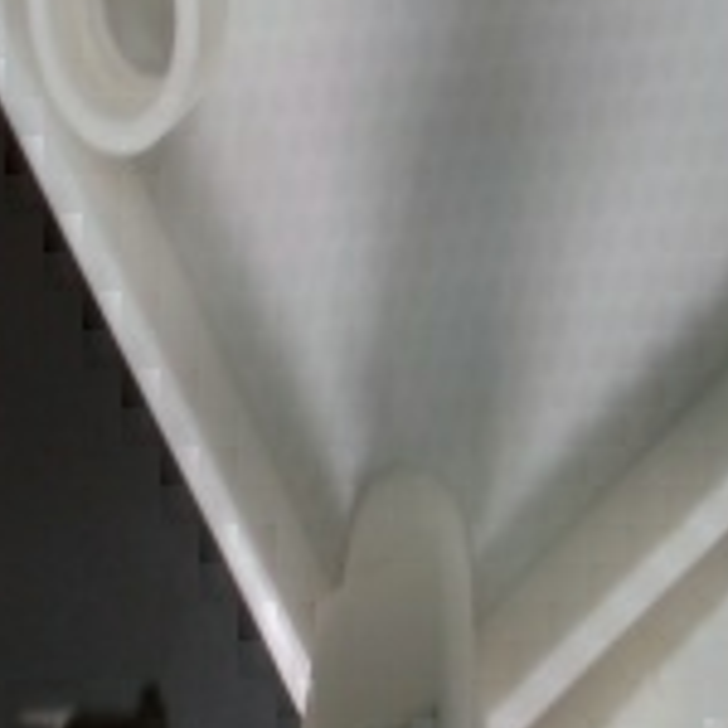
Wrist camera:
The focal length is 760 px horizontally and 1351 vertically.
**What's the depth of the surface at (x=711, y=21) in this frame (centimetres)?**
17.1 cm

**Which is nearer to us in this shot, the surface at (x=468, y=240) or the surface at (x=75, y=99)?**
the surface at (x=75, y=99)

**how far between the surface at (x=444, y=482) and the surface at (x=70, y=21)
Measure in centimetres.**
10.5 cm

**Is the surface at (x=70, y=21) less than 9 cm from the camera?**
no

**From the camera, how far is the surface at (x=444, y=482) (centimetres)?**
19.9 cm

